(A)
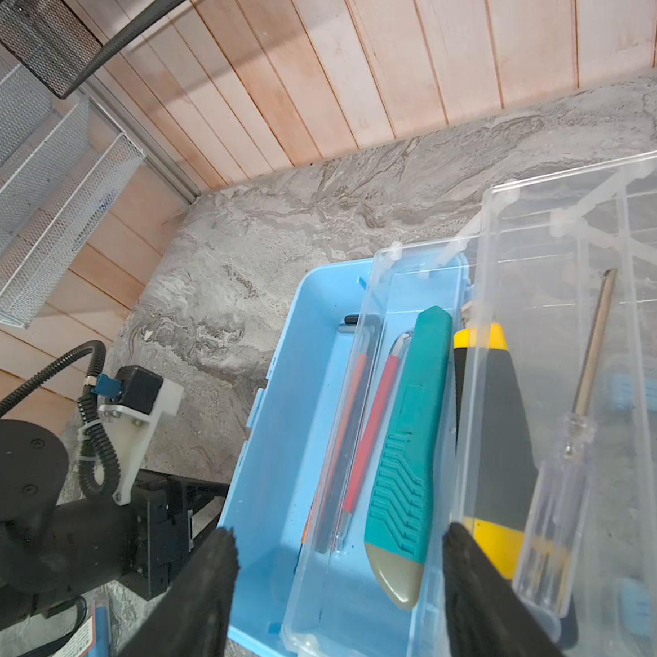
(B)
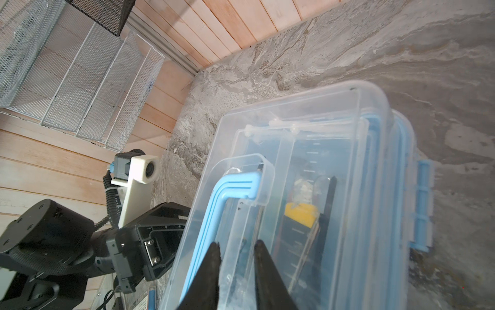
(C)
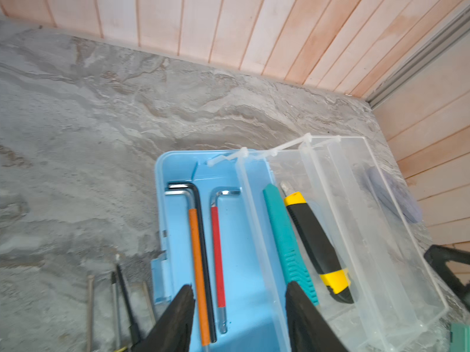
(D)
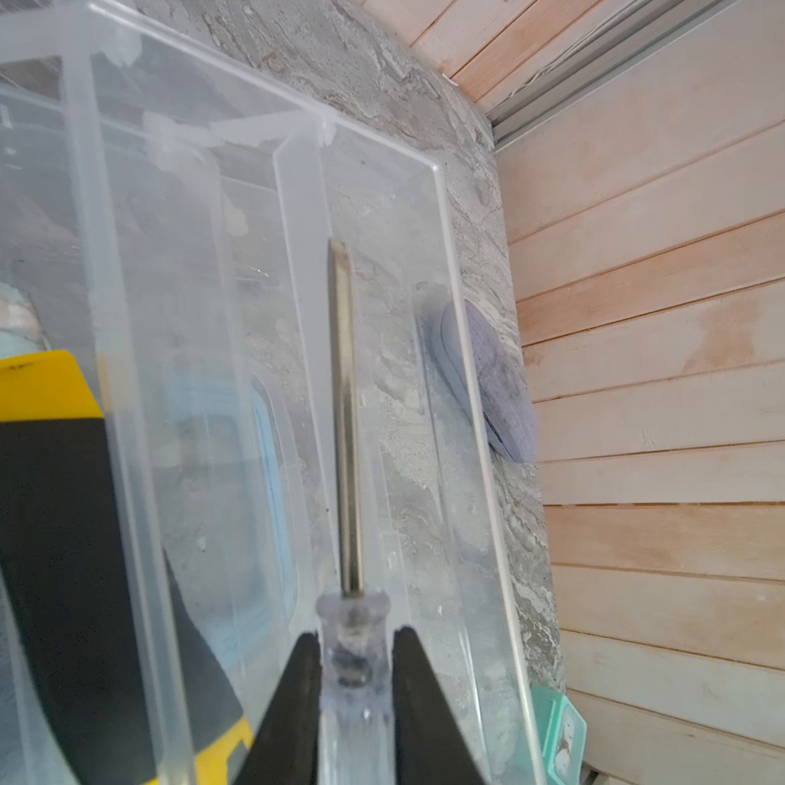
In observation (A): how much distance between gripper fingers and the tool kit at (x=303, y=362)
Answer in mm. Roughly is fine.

258 millimeters.

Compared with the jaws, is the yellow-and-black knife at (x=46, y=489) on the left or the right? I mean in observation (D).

Left.

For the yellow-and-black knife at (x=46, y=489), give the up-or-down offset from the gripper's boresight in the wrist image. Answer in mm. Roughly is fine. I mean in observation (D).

Up by 23 millimeters.

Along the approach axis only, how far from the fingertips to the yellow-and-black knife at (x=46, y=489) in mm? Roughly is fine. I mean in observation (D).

26 millimeters.

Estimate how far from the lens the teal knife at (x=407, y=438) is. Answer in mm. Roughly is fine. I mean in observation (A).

213 millimeters.

